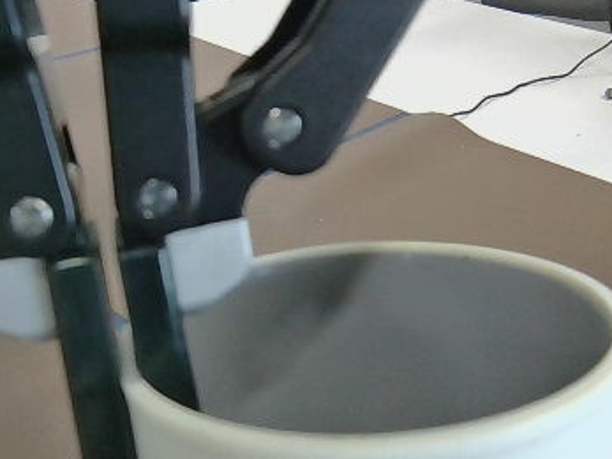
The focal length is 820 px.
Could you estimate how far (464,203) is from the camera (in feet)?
2.158

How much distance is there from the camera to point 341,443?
106mm

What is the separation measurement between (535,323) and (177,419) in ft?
0.246

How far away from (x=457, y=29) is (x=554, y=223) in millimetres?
839

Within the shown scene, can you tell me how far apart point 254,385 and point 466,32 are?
129.3 cm

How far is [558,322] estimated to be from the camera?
0.150 meters

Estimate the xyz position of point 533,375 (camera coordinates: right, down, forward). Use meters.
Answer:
(0.042, 0.027, 0.156)

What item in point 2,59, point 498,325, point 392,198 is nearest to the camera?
point 2,59

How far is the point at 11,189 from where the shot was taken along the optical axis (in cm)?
10.7

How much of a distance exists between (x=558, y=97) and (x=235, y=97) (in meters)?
1.084

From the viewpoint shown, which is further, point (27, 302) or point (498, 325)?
point (498, 325)

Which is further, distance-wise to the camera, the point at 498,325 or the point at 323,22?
the point at 498,325

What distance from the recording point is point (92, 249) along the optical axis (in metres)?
0.116

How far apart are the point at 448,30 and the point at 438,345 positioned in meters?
1.287

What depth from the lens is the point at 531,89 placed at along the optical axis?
3.782ft

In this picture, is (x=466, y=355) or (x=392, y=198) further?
(x=392, y=198)

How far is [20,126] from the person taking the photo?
0.104m

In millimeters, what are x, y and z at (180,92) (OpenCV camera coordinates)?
(-16, -18, 106)

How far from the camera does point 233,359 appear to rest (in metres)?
0.163

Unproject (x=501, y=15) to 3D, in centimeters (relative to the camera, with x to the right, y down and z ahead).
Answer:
(34.4, -37.9, 146.6)

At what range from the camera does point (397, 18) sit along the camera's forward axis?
0.356ft

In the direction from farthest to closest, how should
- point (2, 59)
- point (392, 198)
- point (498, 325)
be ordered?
point (392, 198), point (498, 325), point (2, 59)

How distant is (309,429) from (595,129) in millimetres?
943
